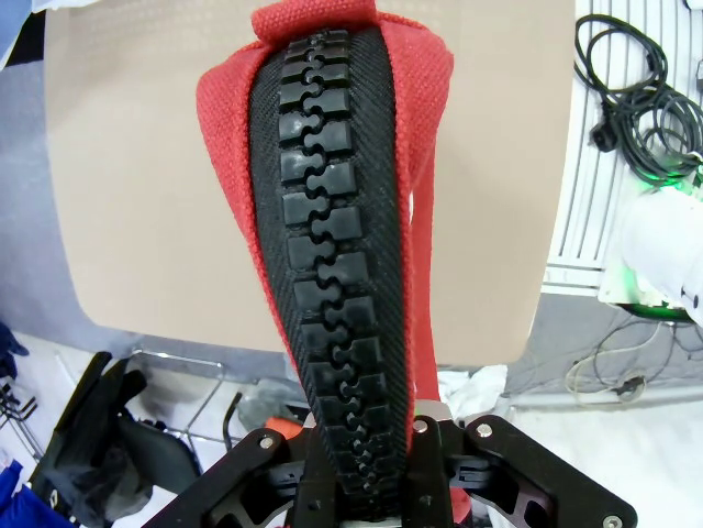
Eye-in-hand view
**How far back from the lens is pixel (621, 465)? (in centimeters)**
118.9cm

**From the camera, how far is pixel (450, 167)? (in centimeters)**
35.9cm

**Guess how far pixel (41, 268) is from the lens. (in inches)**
63.9in

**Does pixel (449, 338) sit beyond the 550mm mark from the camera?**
nope

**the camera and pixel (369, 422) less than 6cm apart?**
nope

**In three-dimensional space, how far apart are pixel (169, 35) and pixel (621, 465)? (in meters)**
1.821m

